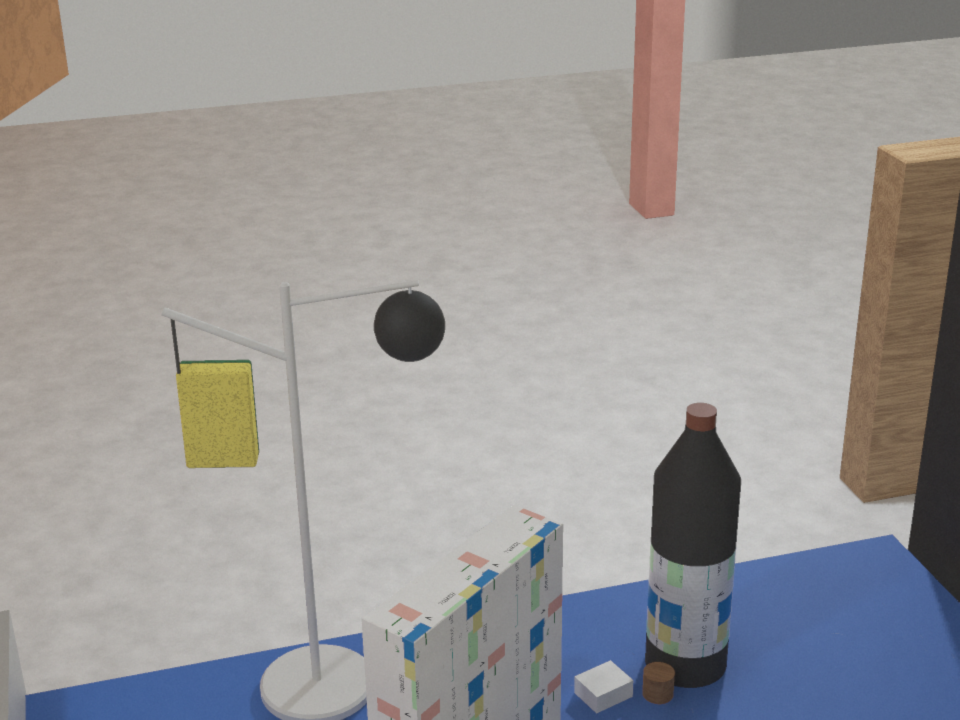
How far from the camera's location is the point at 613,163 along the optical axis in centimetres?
487.2

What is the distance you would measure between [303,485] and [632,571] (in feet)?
4.779

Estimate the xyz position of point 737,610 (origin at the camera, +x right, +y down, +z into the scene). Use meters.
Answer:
(0.293, 0.285, 1.628)

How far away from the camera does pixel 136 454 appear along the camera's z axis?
10.405 feet

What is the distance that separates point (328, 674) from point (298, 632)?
1.104 meters

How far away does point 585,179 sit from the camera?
4733 millimetres

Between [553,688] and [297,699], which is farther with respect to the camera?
[297,699]

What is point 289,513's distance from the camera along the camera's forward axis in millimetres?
2948

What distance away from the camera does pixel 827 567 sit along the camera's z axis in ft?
5.579

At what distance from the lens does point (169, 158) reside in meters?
4.986

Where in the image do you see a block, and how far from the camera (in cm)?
(603, 686), 148.1 cm

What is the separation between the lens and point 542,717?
1.356 metres

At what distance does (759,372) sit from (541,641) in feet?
7.439

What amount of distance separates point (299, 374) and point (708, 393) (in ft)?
3.255

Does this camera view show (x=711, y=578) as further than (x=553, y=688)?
Yes

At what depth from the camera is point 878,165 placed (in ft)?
8.892

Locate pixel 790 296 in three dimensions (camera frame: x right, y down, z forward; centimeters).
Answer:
(84.2, -17.2, 387.6)

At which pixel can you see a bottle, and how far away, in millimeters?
(693, 553), 1433 millimeters

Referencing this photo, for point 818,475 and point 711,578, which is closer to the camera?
point 711,578
